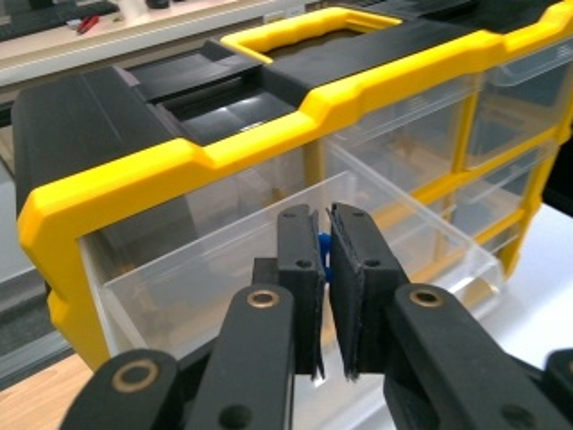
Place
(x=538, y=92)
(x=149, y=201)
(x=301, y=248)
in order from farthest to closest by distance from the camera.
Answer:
(x=538, y=92)
(x=149, y=201)
(x=301, y=248)

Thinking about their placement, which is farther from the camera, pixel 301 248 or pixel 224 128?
pixel 224 128

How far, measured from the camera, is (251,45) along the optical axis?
0.272m

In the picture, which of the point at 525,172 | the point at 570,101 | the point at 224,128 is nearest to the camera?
the point at 224,128

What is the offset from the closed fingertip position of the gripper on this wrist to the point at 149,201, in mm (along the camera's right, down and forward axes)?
(-62, -13, 40)

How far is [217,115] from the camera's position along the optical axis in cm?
19.9

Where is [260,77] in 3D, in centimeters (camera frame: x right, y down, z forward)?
(-1.5, -7.8, 22.1)

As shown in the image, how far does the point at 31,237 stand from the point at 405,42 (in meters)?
0.214

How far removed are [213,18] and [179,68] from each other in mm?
1095

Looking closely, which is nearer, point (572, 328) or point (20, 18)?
point (572, 328)

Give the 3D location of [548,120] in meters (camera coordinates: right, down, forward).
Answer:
(0.214, -0.077, 0.318)

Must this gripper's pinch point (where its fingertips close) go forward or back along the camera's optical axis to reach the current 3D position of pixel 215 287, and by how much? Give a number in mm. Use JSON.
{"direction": "forward", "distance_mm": 53}

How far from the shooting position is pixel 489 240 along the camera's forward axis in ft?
1.249

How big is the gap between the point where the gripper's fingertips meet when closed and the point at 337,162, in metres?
0.082

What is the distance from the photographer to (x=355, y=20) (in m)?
0.300

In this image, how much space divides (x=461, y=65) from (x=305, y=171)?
10.5 centimetres

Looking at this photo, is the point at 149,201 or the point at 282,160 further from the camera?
the point at 282,160

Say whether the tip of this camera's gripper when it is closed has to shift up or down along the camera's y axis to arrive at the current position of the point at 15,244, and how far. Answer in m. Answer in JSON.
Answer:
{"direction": "down", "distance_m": 0.094}

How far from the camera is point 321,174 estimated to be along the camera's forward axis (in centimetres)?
21.1

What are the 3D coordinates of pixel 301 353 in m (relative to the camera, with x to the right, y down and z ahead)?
(0.003, 0.029, 0.082)

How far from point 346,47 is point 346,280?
185 mm

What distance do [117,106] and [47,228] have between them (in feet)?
0.281

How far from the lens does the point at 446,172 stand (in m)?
0.284

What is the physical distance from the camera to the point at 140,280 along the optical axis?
143mm

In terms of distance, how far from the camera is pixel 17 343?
1257 mm

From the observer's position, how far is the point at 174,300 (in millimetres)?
158

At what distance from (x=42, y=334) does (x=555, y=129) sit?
4.876ft
